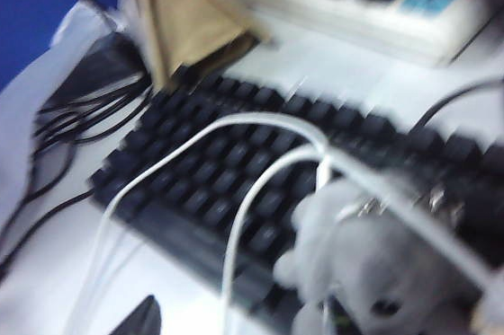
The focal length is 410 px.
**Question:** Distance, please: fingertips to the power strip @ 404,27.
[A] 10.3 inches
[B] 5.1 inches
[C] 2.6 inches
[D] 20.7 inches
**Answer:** [A]

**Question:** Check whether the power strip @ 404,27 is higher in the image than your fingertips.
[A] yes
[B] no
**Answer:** [A]

